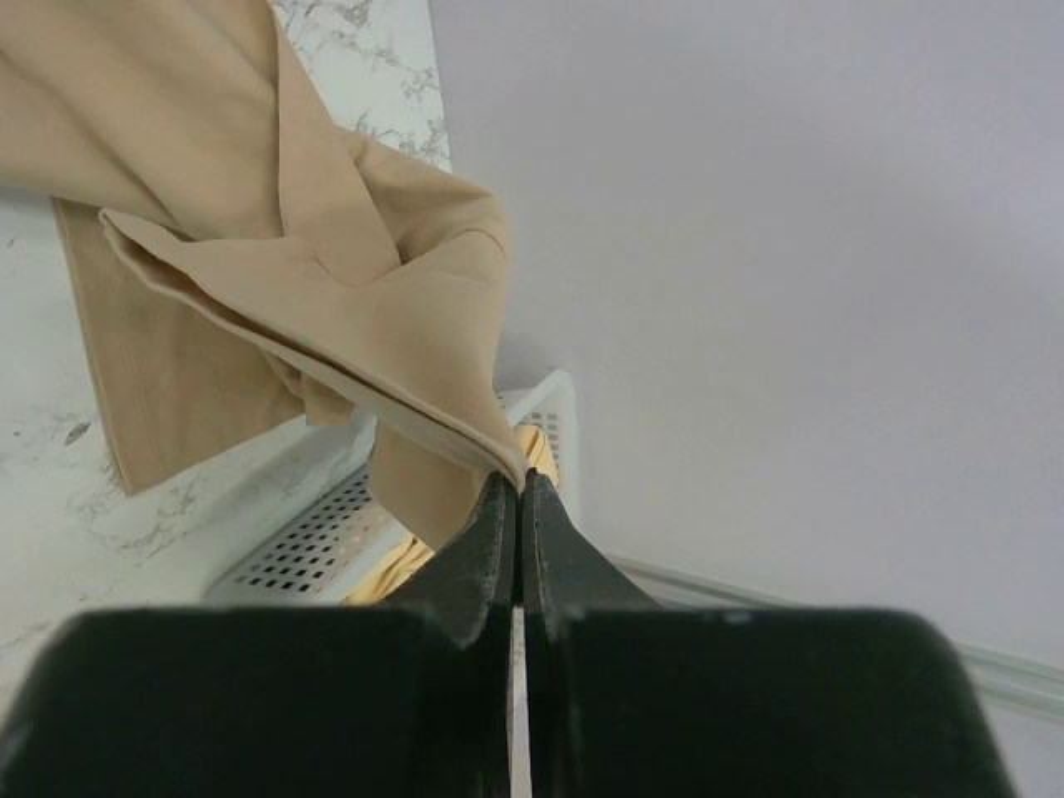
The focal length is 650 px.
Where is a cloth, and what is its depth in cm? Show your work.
Pixel: (256, 211)
Edges: (72, 273), (506, 273)
Apparent span = 506 - 72 = 434 px
True span ~ 19.9 cm
Depth = focal length * true span / apparent span = 650 * 19.9 / 434 = 29.8 cm
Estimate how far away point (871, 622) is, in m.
0.034
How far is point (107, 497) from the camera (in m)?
0.319
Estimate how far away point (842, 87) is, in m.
0.389
